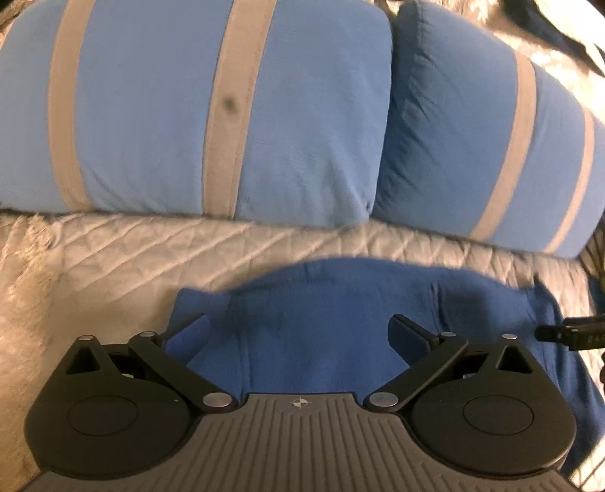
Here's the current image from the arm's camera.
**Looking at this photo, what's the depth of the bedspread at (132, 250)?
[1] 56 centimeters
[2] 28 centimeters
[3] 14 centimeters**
2

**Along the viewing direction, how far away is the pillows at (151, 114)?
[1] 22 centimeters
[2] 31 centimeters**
1

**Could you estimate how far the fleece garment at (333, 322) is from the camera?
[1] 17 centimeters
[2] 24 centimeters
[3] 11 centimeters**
2

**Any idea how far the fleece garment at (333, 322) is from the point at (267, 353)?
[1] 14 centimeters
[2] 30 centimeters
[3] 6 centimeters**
3

